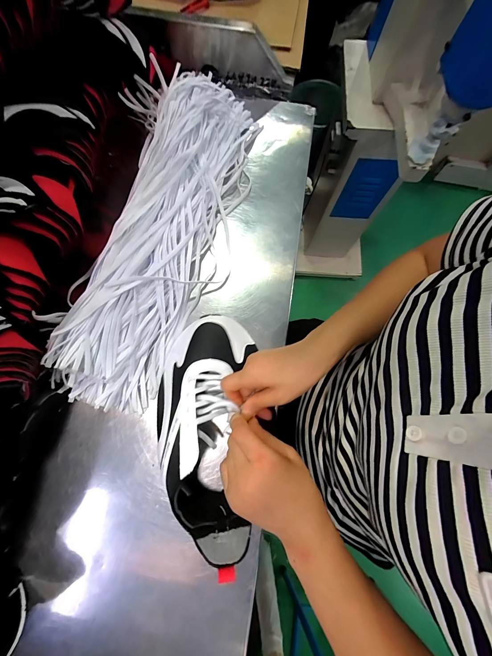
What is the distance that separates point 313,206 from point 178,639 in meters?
1.302

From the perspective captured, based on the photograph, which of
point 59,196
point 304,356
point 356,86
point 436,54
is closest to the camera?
point 304,356

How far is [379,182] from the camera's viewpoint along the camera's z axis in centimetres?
78.5

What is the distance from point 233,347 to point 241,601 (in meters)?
0.312

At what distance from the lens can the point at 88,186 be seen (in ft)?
1.318

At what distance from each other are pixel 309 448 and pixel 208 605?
0.738 feet

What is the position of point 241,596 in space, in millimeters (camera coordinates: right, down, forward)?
(-5, 333, 328)

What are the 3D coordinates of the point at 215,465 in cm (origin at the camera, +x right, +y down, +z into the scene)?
(-4.1, 18.5, 35.8)

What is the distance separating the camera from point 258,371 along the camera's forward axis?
289mm

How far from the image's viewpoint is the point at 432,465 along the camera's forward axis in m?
0.181

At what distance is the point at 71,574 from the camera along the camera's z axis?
0.364m

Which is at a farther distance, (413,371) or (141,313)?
(141,313)

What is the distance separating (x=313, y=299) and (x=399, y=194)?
2.065ft

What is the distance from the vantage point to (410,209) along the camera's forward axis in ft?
4.264

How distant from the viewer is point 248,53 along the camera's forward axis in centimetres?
45.7

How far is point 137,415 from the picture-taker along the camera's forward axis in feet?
1.182

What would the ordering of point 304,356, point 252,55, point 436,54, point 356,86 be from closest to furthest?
point 304,356 → point 252,55 → point 436,54 → point 356,86

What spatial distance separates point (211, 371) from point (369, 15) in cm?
150.1

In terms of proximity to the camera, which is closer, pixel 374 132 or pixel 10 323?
pixel 10 323

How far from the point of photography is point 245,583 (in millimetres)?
337

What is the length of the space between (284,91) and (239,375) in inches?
21.62

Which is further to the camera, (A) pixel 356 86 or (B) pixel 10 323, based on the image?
(A) pixel 356 86

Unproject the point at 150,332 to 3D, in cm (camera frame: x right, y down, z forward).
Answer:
(-13.5, 0.7, 37.5)
